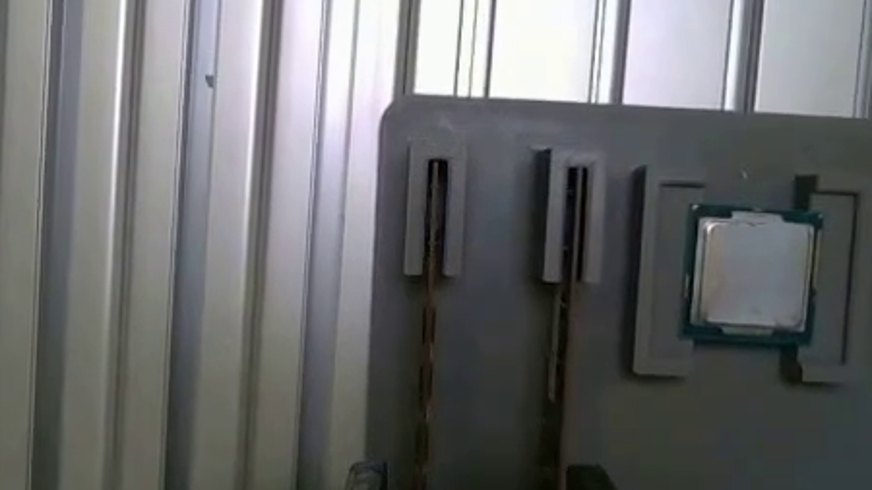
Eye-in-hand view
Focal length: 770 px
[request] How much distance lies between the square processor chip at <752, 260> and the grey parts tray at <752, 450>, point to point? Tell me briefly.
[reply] Approximately 0.058 m.
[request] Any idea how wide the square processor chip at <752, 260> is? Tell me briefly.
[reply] Approximately 0.035 m.
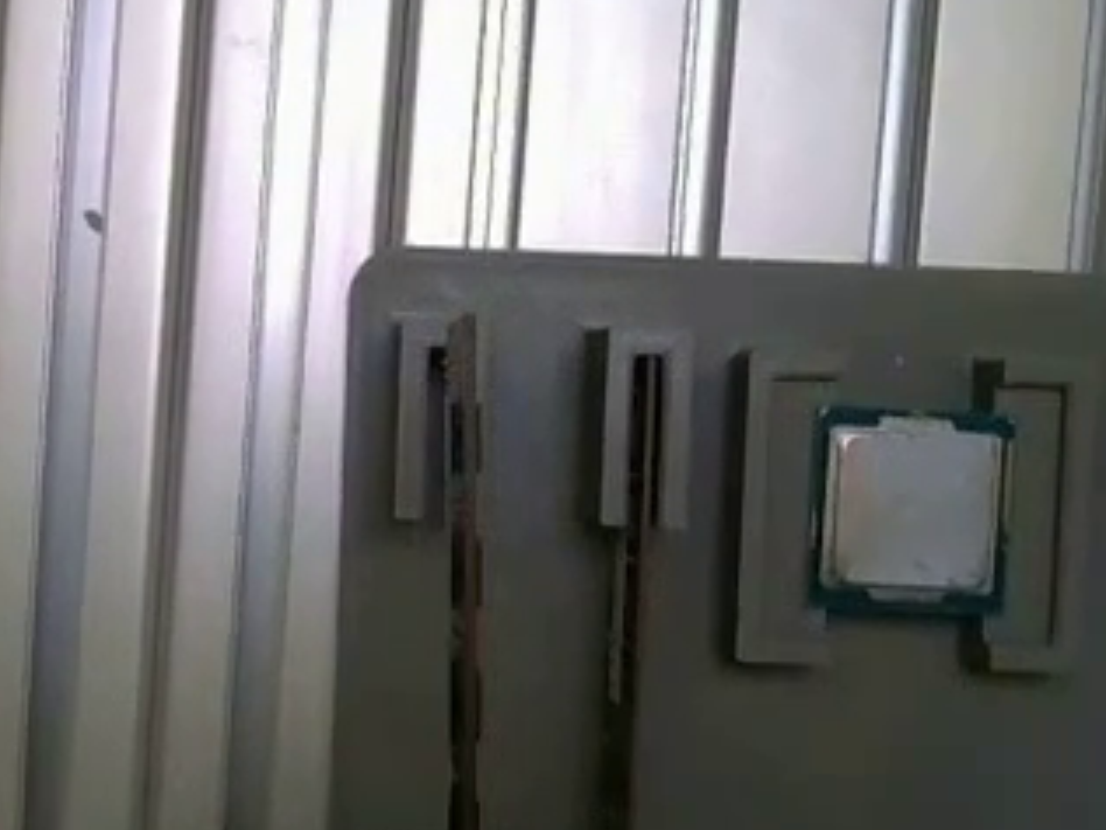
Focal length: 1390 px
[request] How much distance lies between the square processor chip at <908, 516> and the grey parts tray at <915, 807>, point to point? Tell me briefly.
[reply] Approximately 0.059 m.
